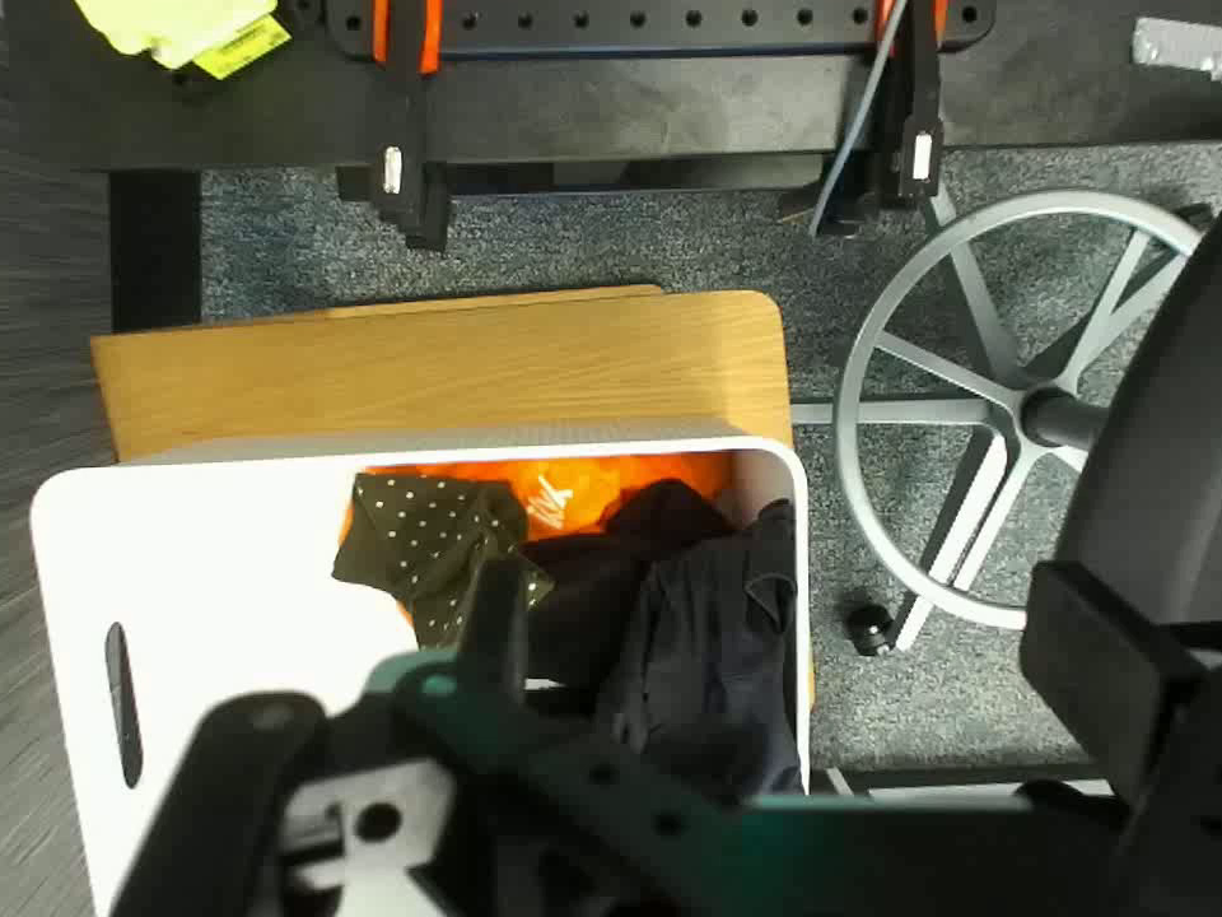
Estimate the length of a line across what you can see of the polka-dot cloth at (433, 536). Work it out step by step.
Physical size ≈ 9.1 cm
Edges: (413, 621), (447, 479)
Apparent size = √((447 - 413)² + (621 - 479)²) = 146 px
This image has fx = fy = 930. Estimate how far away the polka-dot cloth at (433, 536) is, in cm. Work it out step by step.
Distance from the camera = focal length × physical size / apparent size = 930 × 9.1 / 146 = 58.0 cm
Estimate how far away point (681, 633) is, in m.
0.520
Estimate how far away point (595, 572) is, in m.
0.561
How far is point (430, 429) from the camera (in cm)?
60.8
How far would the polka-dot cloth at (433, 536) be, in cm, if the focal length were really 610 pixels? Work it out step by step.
Distance from the camera = focal length × physical size / apparent size = 610 × 9.1 / 146 = 38.0 cm
